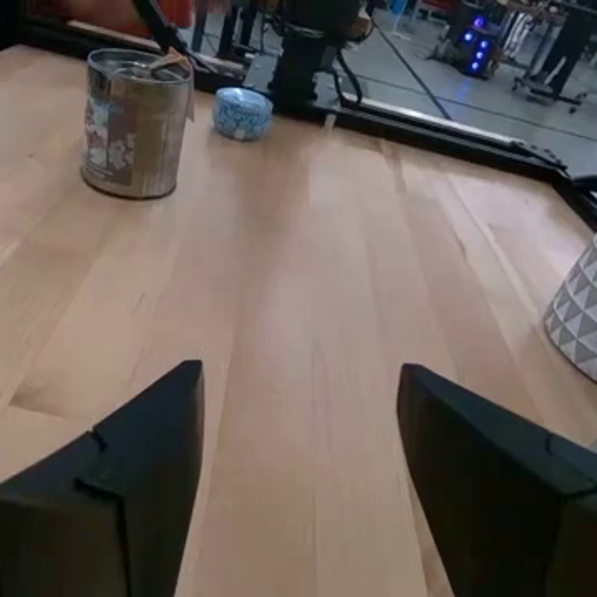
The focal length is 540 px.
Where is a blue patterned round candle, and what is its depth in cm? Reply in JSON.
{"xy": [242, 106], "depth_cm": 55.1}
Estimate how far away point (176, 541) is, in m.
0.085
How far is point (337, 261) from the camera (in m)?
0.415
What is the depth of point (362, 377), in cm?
31.3
